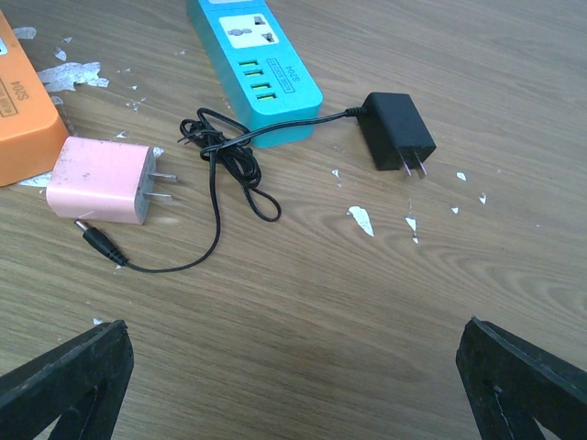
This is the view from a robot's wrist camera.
<question>From the camera's view, which of right or left makes the statement 'the pink block at x=103, y=181 lies to the ___ of the teal power strip' untrue?</question>
<answer>right</answer>
<question>Suppose the planner mirrors the frame horizontally. Which side, right or left, holds the pink block at x=103, y=181?</question>
<answer>right</answer>
<question>Which way does the black plug slide in the picture if it's pulled toward the teal power strip, left or right?</question>
<answer>left</answer>
<question>Scanning the photo from top to bottom, which of the pink block at x=103, y=181 or the teal power strip would you reach last?</question>
<answer>the pink block</answer>
<question>In pixel coordinates where y counts downward from the top row, which of the pink block at x=103, y=181 or the teal power strip has the larger y value?</question>
<answer>the pink block</answer>
